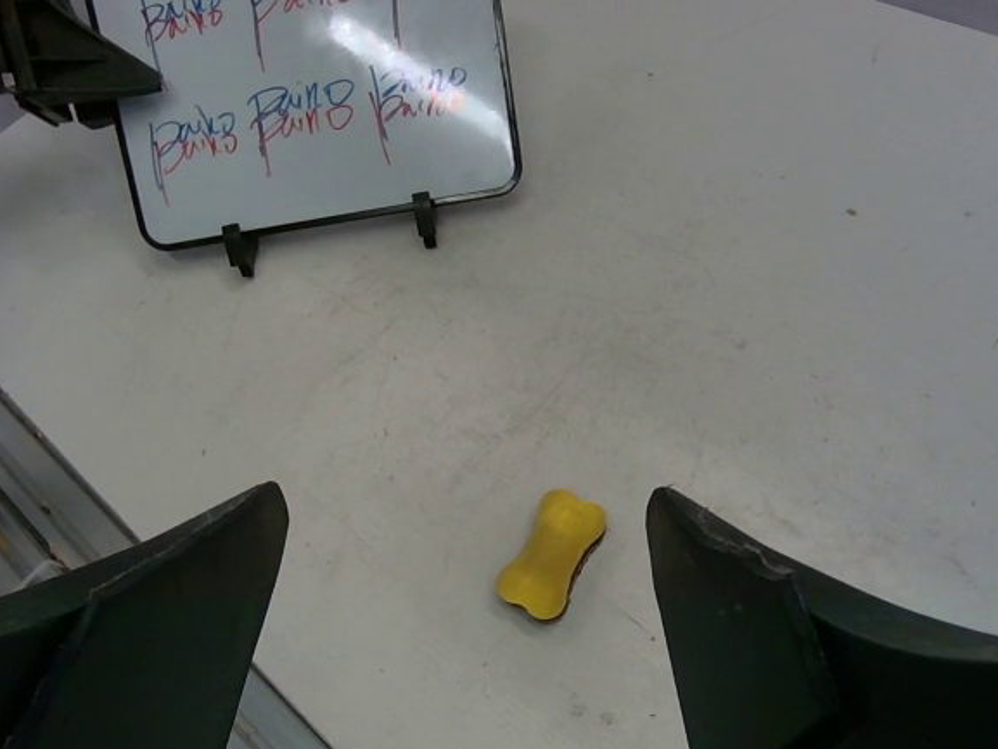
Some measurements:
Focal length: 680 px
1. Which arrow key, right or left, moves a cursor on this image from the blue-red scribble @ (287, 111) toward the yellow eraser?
Right.
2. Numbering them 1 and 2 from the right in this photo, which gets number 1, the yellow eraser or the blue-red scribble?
The yellow eraser.
